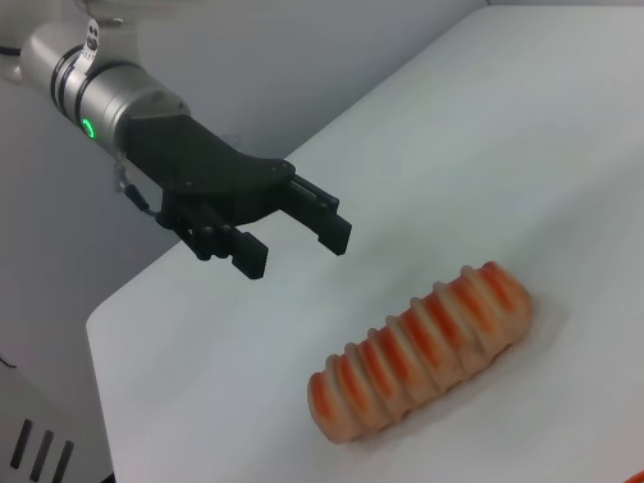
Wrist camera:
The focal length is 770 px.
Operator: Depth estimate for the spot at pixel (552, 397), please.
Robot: 39.1 cm
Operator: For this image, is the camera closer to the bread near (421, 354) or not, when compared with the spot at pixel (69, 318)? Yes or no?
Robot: yes
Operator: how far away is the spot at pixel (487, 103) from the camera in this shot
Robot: 70.9 cm
